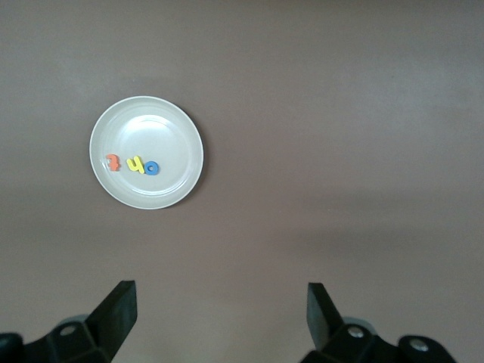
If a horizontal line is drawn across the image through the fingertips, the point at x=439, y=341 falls below it.
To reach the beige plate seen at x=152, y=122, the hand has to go left.
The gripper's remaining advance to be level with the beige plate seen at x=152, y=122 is 15in.
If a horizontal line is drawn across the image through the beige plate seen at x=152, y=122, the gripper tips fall below it.
